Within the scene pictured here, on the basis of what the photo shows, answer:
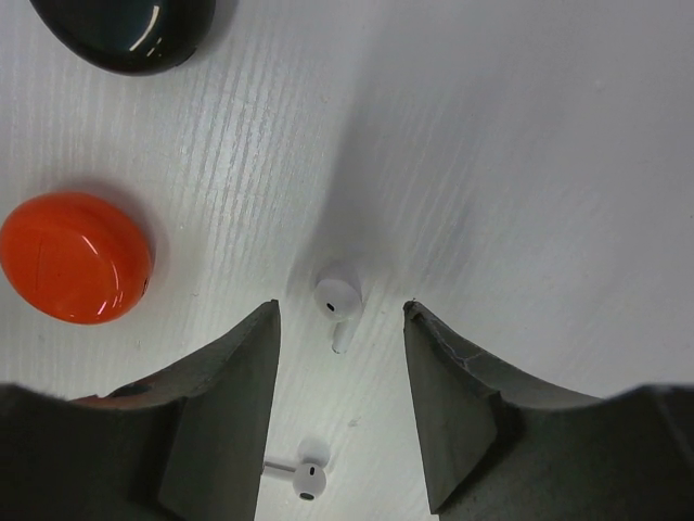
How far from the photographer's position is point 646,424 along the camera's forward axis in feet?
0.117

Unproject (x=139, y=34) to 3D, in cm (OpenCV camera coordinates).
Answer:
(-5.4, -5.9, 10.9)

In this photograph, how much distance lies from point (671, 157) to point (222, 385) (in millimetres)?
145

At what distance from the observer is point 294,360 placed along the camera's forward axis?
176 millimetres

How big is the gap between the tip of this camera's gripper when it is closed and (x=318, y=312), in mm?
16

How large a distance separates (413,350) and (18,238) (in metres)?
0.133

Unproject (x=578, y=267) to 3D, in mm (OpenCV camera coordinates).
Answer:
(82, 2, 148)

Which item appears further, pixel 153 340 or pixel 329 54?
pixel 153 340

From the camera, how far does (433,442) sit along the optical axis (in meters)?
0.100

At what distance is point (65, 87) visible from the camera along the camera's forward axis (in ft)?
0.440

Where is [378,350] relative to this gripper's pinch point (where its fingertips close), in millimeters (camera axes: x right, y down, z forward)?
(15, 18, 21)

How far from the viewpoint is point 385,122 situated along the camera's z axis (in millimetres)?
132

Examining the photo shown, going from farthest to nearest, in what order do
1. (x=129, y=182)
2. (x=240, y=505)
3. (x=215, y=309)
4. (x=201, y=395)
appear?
(x=215, y=309) → (x=129, y=182) → (x=240, y=505) → (x=201, y=395)

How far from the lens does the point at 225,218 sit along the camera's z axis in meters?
0.150

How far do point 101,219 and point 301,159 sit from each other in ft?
0.227

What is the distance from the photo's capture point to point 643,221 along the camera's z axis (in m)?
0.139

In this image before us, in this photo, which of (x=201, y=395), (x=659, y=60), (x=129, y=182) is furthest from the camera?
(x=129, y=182)

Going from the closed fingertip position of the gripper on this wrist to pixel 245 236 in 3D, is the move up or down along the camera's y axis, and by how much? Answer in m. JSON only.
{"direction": "up", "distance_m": 0.026}

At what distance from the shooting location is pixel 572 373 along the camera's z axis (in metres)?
0.168

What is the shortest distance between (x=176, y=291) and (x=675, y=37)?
181 millimetres

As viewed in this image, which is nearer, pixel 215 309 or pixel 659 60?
pixel 659 60

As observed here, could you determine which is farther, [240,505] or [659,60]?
[659,60]

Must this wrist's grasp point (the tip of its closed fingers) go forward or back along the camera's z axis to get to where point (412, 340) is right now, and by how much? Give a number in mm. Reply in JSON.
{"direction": "back", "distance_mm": 21}

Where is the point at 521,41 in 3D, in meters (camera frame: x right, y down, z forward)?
(0.050, -0.063, 0.119)

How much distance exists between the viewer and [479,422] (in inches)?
2.65

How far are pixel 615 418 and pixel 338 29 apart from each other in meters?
0.119

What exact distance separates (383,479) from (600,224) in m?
0.149
